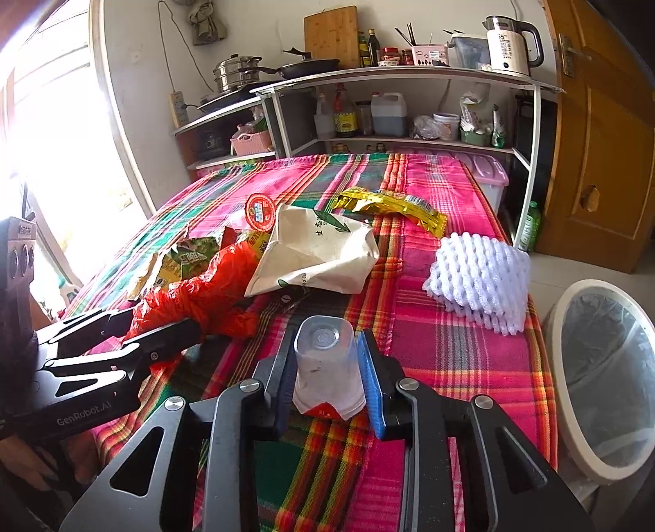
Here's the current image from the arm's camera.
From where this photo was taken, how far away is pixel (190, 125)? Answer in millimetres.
~1023 millimetres
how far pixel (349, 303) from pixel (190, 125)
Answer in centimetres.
~139.0 centimetres
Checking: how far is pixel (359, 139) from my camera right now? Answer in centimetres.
~108.6 centimetres
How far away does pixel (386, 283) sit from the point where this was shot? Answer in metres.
~0.186 metres
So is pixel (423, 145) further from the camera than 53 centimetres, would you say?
yes
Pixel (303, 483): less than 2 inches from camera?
no
